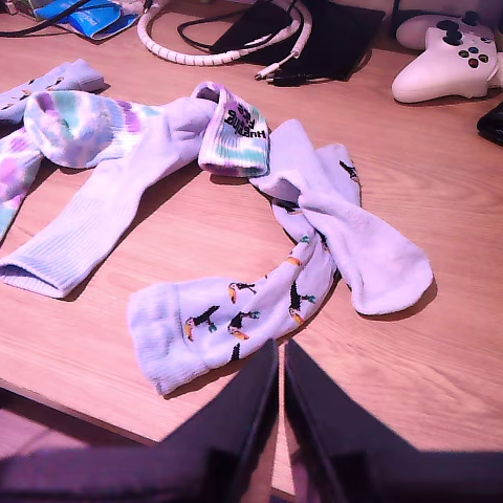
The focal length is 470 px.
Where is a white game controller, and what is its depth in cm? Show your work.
Location: (458, 62)
Edge pixels: (408, 64), (497, 64)
Span in pixels = 497 - 408 = 89 px
Actual span ≈ 8.9 cm
Distance = focal length * actual span / span in pixels = 470 * 8.9 / 89 = 47.0 cm
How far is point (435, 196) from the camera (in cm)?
42.0
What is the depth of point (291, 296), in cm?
32.9
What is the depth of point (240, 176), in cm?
43.7
